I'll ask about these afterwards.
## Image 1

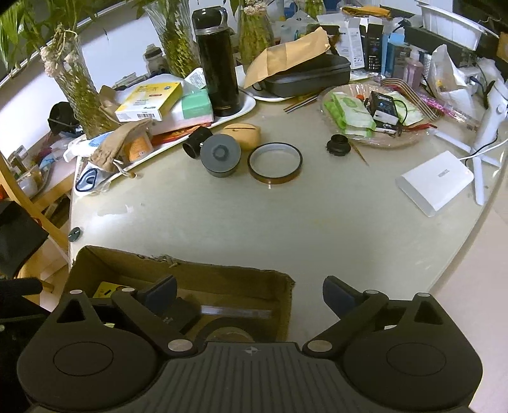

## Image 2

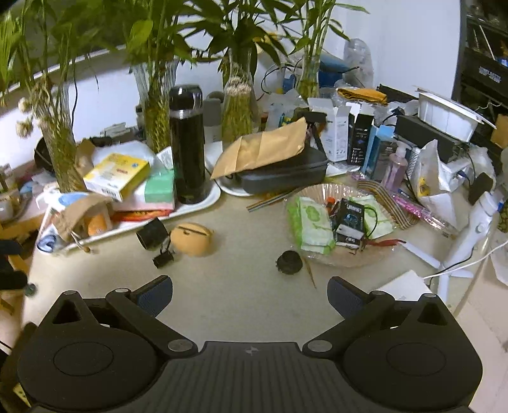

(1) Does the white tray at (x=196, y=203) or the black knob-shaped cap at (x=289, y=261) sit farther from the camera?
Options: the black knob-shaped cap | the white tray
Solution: the white tray
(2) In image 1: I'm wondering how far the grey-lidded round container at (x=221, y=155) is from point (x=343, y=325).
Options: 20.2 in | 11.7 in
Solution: 11.7 in
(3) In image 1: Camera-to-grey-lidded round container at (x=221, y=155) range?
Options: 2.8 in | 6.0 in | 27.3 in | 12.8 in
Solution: 12.8 in
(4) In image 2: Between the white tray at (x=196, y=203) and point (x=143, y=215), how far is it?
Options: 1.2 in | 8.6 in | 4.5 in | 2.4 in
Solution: 4.5 in
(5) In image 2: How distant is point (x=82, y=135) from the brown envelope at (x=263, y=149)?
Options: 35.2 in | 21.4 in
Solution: 35.2 in
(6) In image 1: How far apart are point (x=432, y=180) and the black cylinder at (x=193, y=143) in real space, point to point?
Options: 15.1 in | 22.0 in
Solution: 15.1 in
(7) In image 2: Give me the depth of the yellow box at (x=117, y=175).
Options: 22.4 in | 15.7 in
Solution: 15.7 in
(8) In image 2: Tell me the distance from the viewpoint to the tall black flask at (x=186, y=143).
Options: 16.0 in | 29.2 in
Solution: 16.0 in
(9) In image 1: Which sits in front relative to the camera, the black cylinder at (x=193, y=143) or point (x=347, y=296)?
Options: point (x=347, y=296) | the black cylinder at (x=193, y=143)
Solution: point (x=347, y=296)
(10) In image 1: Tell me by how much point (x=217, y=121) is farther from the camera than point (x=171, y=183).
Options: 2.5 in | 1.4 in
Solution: 2.5 in
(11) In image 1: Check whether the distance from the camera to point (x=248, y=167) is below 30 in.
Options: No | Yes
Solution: Yes
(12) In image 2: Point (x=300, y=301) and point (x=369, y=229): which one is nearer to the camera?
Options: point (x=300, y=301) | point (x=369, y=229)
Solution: point (x=300, y=301)
